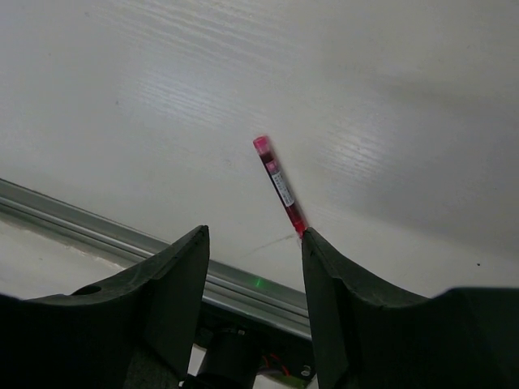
**Question:** Which way is the silver metal rail, left or right of the gripper jaws?
**Answer:** left

**Question:** What lateral offset separates the pink pen from the gripper's fingertips?
**Answer:** right: 2 millimetres

**Question:** Forward distance along the approach axis, fingertips to the pink pen?
**Answer:** approx. 97 millimetres

**Question:** What's the camera's distance to the silver metal rail?
**Answer:** approx. 348 millimetres

